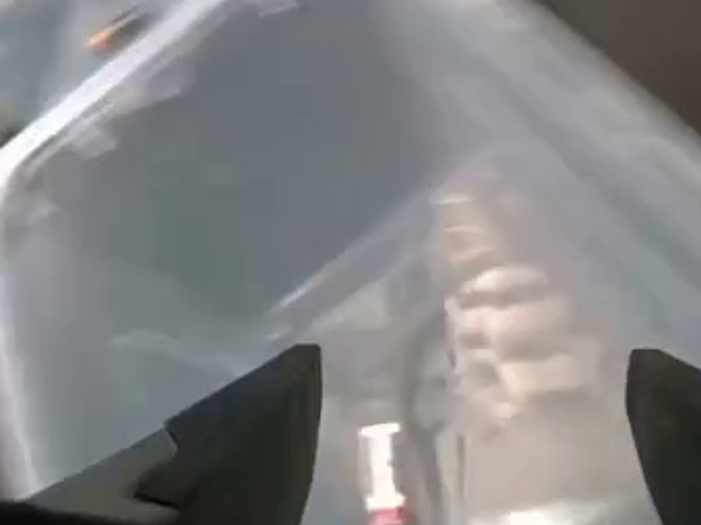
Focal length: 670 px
(1) Is the point at 207,65 nearer to the camera than the point at 679,153, or the other way round?
Solution: the point at 679,153
(2) Which is further into the scene, the point at 517,104 or the point at 410,356?
Solution: the point at 410,356
(3) Please report the distance between the lens and the point at 261,294.
Solution: 346 mm
(4) how far apart the point at 410,356 and the point at 234,228
Solution: 102 mm
